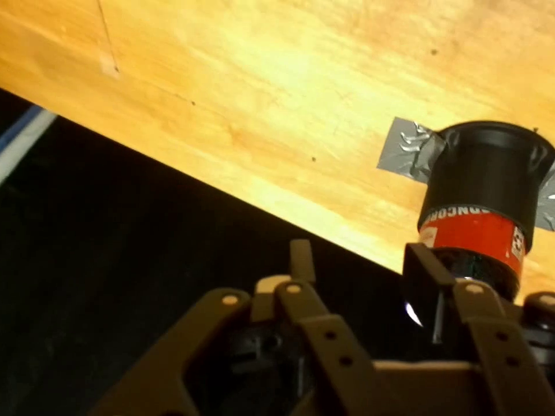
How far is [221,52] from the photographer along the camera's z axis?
1.169ft

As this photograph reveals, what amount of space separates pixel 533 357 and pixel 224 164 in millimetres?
428

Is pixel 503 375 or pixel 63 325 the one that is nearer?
pixel 503 375

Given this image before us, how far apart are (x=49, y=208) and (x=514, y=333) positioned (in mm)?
748

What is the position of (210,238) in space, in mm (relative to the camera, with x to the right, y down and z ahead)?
(-115, 52, 727)

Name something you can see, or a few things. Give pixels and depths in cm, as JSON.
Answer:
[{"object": "cup", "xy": [473, 234], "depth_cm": 28.3}]

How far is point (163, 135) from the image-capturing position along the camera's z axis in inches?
19.40

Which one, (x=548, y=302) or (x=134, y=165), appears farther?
(x=134, y=165)

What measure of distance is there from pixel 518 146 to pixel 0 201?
29.24 inches

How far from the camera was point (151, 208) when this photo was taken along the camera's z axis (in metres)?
0.731

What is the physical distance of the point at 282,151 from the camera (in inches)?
17.06

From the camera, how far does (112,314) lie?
0.652m

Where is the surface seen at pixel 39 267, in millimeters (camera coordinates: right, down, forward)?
(-372, 93, 668)

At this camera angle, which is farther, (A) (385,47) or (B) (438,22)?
(A) (385,47)

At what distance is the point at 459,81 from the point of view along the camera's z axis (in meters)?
0.291

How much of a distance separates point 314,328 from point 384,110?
0.895 ft

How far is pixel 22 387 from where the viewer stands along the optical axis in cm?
60.3

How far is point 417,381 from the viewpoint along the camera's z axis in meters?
0.091
